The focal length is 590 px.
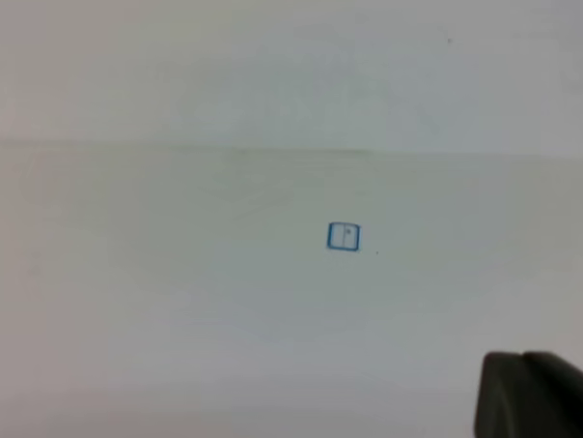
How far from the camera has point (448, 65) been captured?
0.535 m

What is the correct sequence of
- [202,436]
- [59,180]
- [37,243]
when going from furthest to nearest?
1. [59,180]
2. [37,243]
3. [202,436]

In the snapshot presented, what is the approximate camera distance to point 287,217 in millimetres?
475

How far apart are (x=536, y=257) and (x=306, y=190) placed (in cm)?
19.4

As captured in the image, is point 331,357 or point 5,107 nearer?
point 331,357

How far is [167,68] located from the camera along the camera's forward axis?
542 millimetres

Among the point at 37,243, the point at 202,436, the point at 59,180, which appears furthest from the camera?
the point at 59,180

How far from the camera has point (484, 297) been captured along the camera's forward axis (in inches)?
16.47

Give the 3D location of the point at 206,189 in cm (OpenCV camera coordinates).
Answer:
(-7.2, -2.4, 49.7)

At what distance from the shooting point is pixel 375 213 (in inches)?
19.64

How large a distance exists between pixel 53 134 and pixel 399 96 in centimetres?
32.7

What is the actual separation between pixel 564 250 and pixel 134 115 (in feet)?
1.301

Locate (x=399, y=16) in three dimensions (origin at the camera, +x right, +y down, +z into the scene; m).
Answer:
(0.094, -0.177, 0.528)

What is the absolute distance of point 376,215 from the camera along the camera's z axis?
496mm

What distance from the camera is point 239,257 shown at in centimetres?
42.0

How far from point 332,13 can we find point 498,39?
0.146 metres

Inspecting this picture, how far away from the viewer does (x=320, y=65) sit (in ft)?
1.825

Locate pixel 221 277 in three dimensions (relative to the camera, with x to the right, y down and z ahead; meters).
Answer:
(-0.048, 0.040, 0.398)

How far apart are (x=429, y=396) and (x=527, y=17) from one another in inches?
13.69

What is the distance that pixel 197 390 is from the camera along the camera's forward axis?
31.3 cm

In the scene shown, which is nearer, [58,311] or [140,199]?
[58,311]

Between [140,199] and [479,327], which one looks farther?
[140,199]

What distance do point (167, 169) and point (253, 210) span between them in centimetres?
9.6
